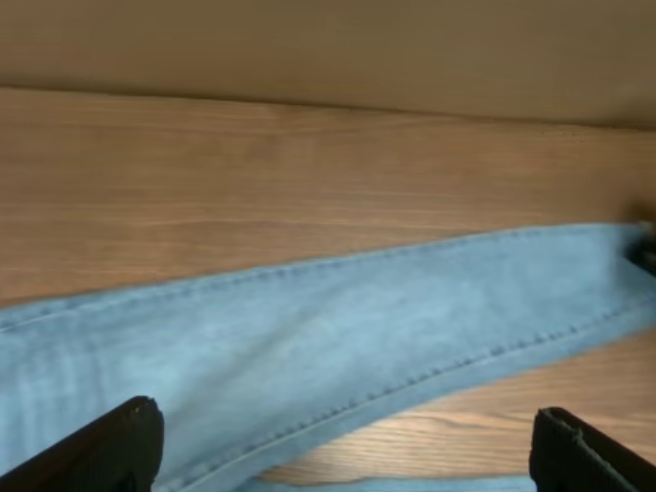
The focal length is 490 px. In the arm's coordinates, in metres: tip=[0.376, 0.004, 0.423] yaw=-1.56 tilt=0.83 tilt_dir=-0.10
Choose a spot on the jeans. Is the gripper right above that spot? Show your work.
Jeans: at (280, 354)
Going straight down, the gripper lands at: (296, 433)
Offset right in the image ≈ -0.020 m
Offset up in the image ≈ 0.080 m
Image right, in the arm's axes = (cos(yaw), sin(yaw)) = (cos(-1.56), sin(-1.56)) = (0.011, -1.000)
Image up, in the arm's axes = (-sin(yaw), cos(yaw)) = (1.000, 0.011)
Move = offset right × image right + offset up × image up = -0.020 × (0.011, -1.000) + 0.080 × (1.000, 0.011) = (0.080, 0.021) m
Target = tip + move = (0.376, 0.004) + (0.080, 0.021) = (0.456, 0.025) m
Length of the move = √(0.080² + 0.021²) = 0.083 m
Lined up (within 0.02 m)? 0.083 ≥ 0.02, so no
